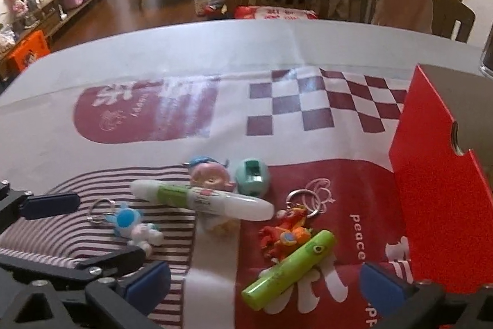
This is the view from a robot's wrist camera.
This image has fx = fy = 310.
Hey, which is nearer the camera, the green highlighter or the red cardboard box seen at 462,124?
[A] the green highlighter [B] the red cardboard box
A
I'd like to know the width of the green highlighter.
[A] 2 centimetres [B] 3 centimetres
A
dist the green highlighter seen at 298,263 to the red cardboard box seen at 462,124?
[A] 11 centimetres [B] 42 centimetres [C] 6 centimetres [D] 21 centimetres
D
